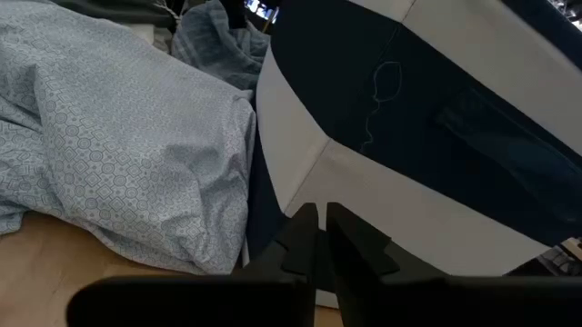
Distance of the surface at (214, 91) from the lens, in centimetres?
Approximately 39.9 centimetres.
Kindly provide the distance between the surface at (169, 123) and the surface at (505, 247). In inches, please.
Approximately 12.5 inches.
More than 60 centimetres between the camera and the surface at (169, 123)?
No.
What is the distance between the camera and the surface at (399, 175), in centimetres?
Approximately 18.4 centimetres.
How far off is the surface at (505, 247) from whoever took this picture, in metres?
Approximately 0.229 metres.
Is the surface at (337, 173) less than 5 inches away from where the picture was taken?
No.
